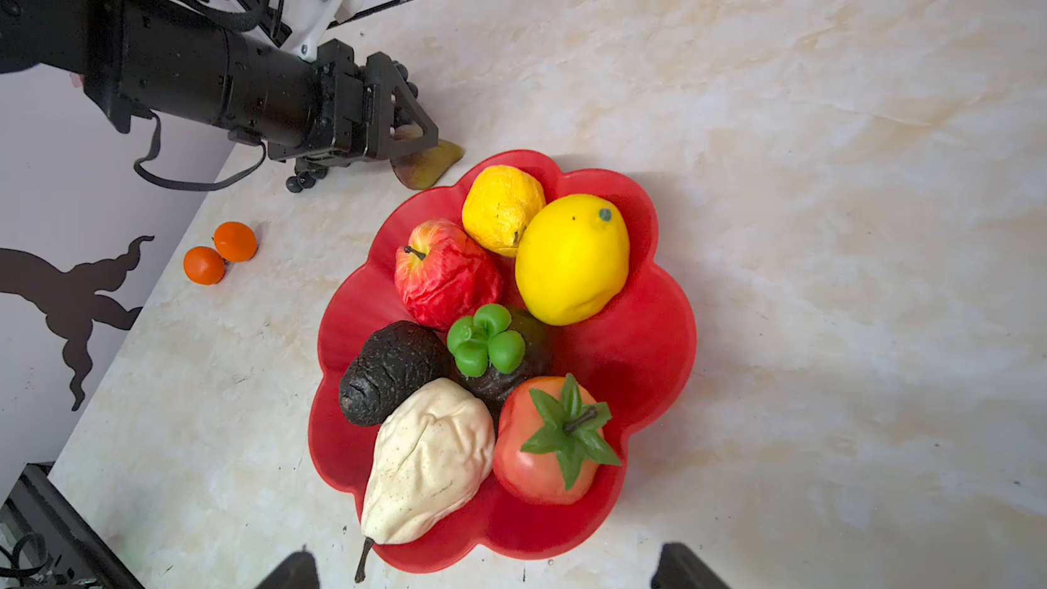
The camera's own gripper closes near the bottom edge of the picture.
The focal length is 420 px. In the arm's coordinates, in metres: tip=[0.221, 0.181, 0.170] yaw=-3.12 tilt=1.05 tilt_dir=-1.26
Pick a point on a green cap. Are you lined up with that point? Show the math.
Green cap: pixel (487, 348)
Going straight down, the gripper lands at: (627, 584)
Error right in the picture ~ -0.049 m
Error up in the picture ~ 0.110 m
Picture right, in the arm's axes = (cos(yaw), sin(yaw)) = (cos(-3.12), sin(-3.12)) = (-1.000, -0.022)
Picture up, in the arm's axes = (-sin(yaw), cos(yaw)) = (0.022, -1.000)
Move = error right * picture right + error up * picture up = -0.049 * (-1.000, -0.022) + 0.110 * (0.022, -1.000) = (0.051, -0.109) m
Target = tip + move = (0.221, 0.181) + (0.051, -0.109) = (0.272, 0.072) m
Distance to move = sqrt(0.051**2 + (-0.109)**2) = 0.120 m
Lined up (within 0.02 m)? 0.120 >= 0.02, so no
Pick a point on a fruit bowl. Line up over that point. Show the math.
Fruit bowl: pixel (651, 360)
Going straight down, the gripper lands at: (627, 584)
Error right in the picture ~ 0.034 m
Error up in the picture ~ 0.097 m
Picture right, in the arm's axes = (cos(yaw), sin(yaw)) = (cos(-3.12), sin(-3.12)) = (-1.000, -0.022)
Picture up, in the arm's axes = (-sin(yaw), cos(yaw)) = (0.022, -1.000)
Move = error right * picture right + error up * picture up = 0.034 * (-1.000, -0.022) + 0.097 * (0.022, -1.000) = (-0.032, -0.098) m
Target = tip + move = (0.221, 0.181) + (-0.032, -0.098) = (0.189, 0.083) m
Distance to move = sqrt((-0.032)**2 + (-0.098)**2) = 0.103 m
Already lined up (within 0.02 m)? 0.103 >= 0.02, so no
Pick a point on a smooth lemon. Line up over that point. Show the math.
Smooth lemon: pixel (572, 260)
Going straight down, the gripper lands at: (627, 584)
Error right in the picture ~ 0.009 m (measured in the arm's xy plane; from this camera angle, the point appears left of the landing spot)
Error up in the picture ~ 0.137 m
Picture right, in the arm's axes = (cos(yaw), sin(yaw)) = (cos(-3.12), sin(-3.12)) = (-1.000, -0.022)
Picture up, in the arm's axes = (-sin(yaw), cos(yaw)) = (0.022, -1.000)
Move = error right * picture right + error up * picture up = 0.009 * (-1.000, -0.022) + 0.137 * (0.022, -1.000) = (-0.006, -0.137) m
Target = tip + move = (0.221, 0.181) + (-0.006, -0.137) = (0.215, 0.044) m
Distance to move = sqrt((-0.006)**2 + (-0.137)**2) = 0.137 m
Already lined up (within 0.02 m)? 0.137 >= 0.02, so no
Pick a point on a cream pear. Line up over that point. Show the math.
Cream pear: pixel (429, 461)
Going straight down, the gripper lands at: (627, 584)
Error right in the picture ~ -0.081 m
Error up in the picture ~ 0.053 m
Picture right, in the arm's axes = (cos(yaw), sin(yaw)) = (cos(-3.12), sin(-3.12)) = (-1.000, -0.022)
Picture up, in the arm's axes = (-sin(yaw), cos(yaw)) = (0.022, -1.000)
Move = error right * picture right + error up * picture up = -0.081 * (-1.000, -0.022) + 0.053 * (0.022, -1.000) = (0.082, -0.051) m
Target = tip + move = (0.221, 0.181) + (0.082, -0.051) = (0.303, 0.130) m
Distance to move = sqrt(0.082**2 + (-0.051)**2) = 0.097 m
Already lined up (within 0.02 m)? 0.097 >= 0.02, so no
